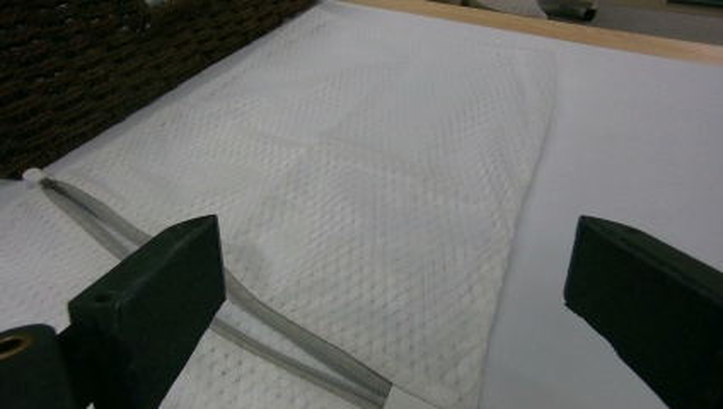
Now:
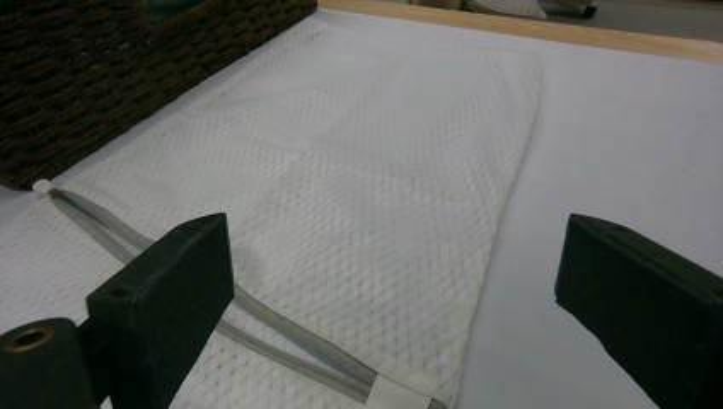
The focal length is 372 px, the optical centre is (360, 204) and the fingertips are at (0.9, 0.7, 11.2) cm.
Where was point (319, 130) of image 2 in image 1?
[327, 124]
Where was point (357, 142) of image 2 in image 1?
[366, 138]
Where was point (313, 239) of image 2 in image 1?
[321, 239]
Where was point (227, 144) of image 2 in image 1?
[230, 136]
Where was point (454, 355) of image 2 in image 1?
[473, 366]
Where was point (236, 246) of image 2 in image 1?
[240, 244]
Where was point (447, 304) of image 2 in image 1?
[464, 311]
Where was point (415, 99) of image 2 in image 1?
[425, 95]
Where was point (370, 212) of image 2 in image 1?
[382, 212]
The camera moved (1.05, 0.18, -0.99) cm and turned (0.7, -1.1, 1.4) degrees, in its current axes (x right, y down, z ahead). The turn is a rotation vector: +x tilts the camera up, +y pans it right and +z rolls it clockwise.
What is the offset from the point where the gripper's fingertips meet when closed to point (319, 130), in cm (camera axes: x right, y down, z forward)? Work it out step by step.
Same point in image 1: (327, 124)
Lens distortion: small
Without the rotation = (327, 124) rotated by (-0.7, 1.1, -1.4) degrees = (332, 130)
Disparity in x = 332 − 319 = 13 px
Pixels from centre = 332 − 360 = -28 px
Depth = (focal length × move right − pixels from centre × move ahead) / disparity = (372 × 1.05 − (-28) × (-0.99)) / 13 = (390.6 − 27.72) / 13 = 362.88 / 13 = 27.9 cm
Right of the camera = (x − centre x) × depth / focal length = (319 − 360) × 27.9 / 372 = -3.1 cm
Down from the camera = (y − centre y) × depth / focal length = (130 − 204) × 27.9 / 372 = -5.5 cm
Offset = (right, down, depth) − fingertips = (-3.1, -5.5, 27.9) − (0.9, 0.7, 11.2) = (-4.0, -6.2, 16.7) cm
Would the fingertips close on that exact spot? no
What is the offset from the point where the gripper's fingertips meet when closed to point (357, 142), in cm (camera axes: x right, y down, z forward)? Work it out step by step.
Same point in image 1: (366, 138)
Lens distortion: small
Without the rotation = (366, 138) rotated by (-0.7, 1.1, -1.4) degrees = (372, 142)
Disparity in x = 372 − 357 = 15 px
Pixels from centre = 372 − 360 = 12 px
Depth = (focal length × move right − pixels from centre × move ahead) / disparity = (372 × 1.05 − 12 × (-0.99)) / 15 = (390.6 − (-11.88)) / 15 = 402.48 / 15 = 26.8 cm
Right of the camera = (x − centre x) × depth / focal length = (357 − 360) × 26.8 / 372 = -0.2 cm
Down from the camera = (y − centre y) × depth / focal length = (142 − 204) × 26.8 / 372 = -4.5 cm
Offset = (right, down, depth) − fingertips = (-0.2, -4.5, 26.8) − (0.9, 0.7, 11.2) = (-1.1, -5.2, 15.6) cm
Would the fingertips close on that exact spot? no
